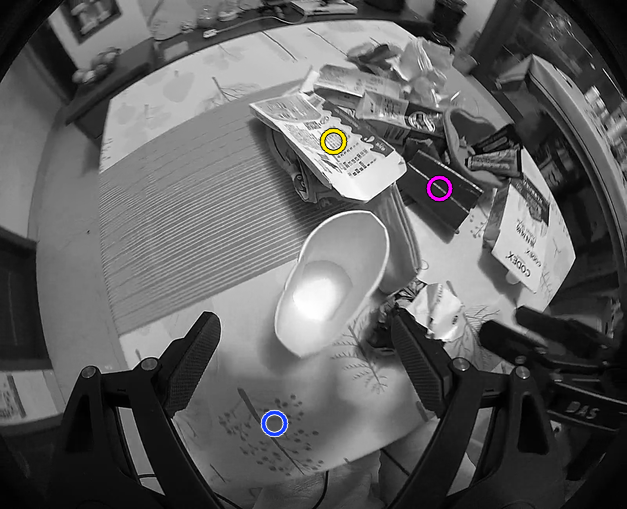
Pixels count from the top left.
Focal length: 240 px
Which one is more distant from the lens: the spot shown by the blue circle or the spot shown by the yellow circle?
The spot shown by the yellow circle is further.
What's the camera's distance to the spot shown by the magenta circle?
About 19.9 cm.
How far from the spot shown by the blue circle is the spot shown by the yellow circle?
I'd say 25.6 cm.
